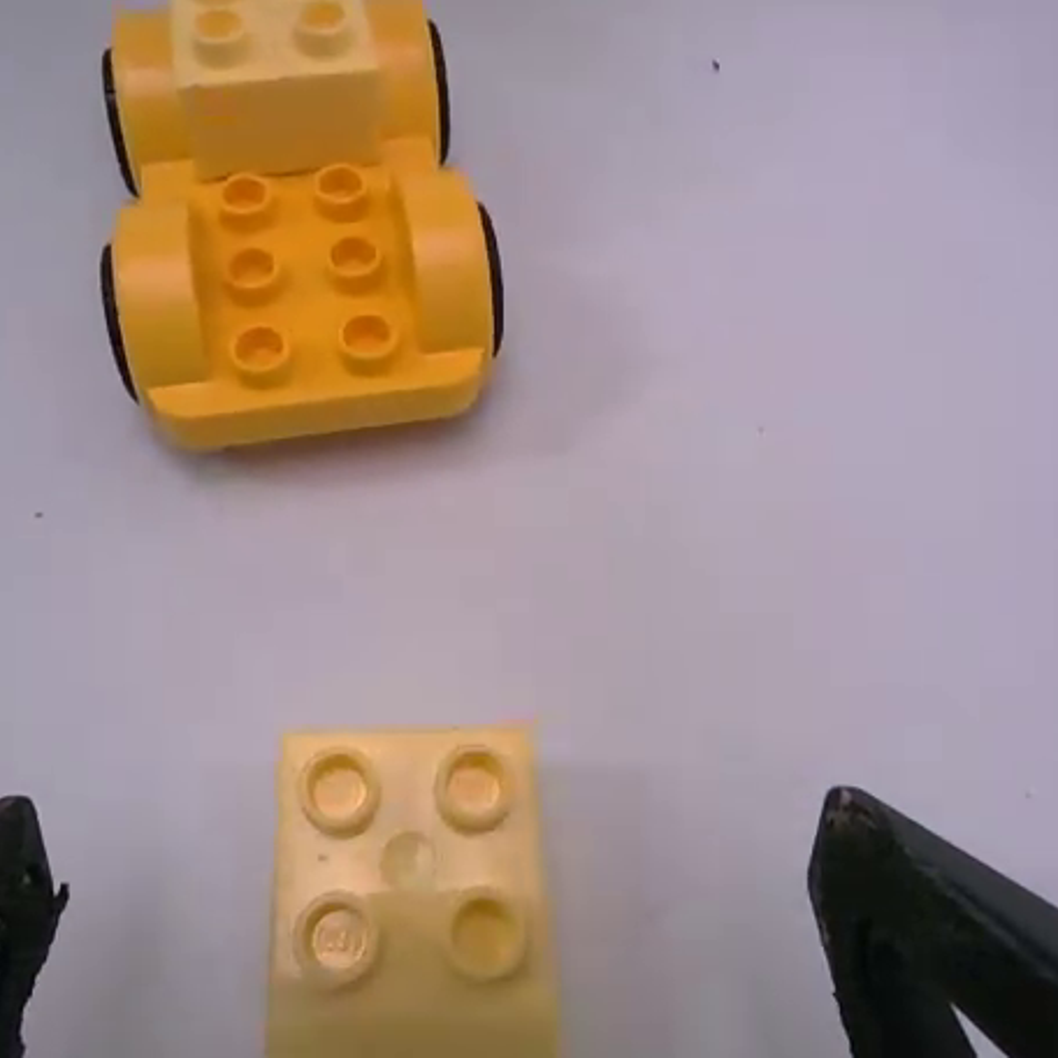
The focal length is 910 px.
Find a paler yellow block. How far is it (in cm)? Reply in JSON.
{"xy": [414, 952], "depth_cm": 9.8}
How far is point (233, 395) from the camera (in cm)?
13.8
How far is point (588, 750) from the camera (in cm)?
13.3
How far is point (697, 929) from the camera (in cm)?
12.2
